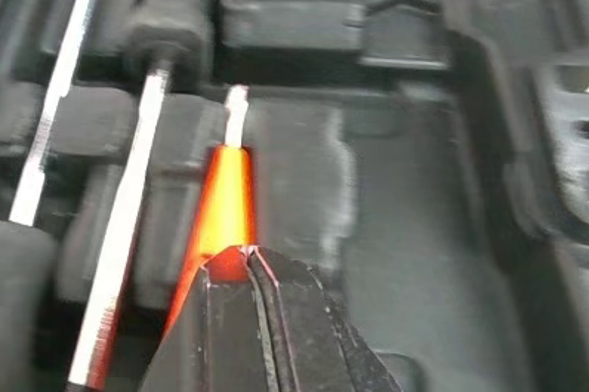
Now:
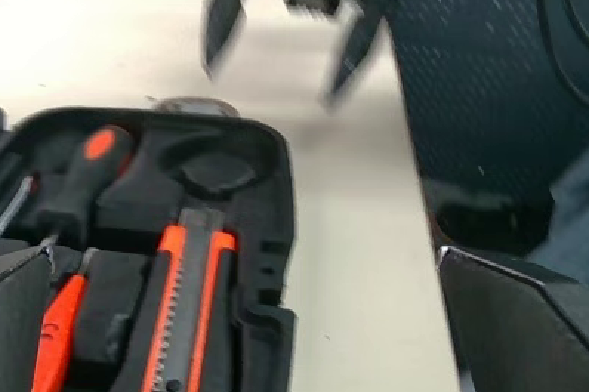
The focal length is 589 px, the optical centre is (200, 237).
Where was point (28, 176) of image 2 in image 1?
out of view
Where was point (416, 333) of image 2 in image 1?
out of view
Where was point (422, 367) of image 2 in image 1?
out of view
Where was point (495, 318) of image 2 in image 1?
on the gripper
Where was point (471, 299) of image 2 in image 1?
on the gripper
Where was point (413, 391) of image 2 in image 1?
out of view
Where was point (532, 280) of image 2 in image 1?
on the gripper
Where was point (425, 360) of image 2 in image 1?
out of view
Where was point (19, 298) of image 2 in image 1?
on the gripper
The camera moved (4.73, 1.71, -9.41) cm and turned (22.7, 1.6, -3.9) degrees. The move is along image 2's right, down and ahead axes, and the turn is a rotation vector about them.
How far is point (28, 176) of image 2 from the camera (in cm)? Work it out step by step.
Match in image 1: out of view, so can't triangulate
Depth by eye ≈ 27.6 cm
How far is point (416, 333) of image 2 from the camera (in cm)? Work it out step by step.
Match in image 1: out of view, so can't triangulate
Depth by eye ≈ 21.8 cm
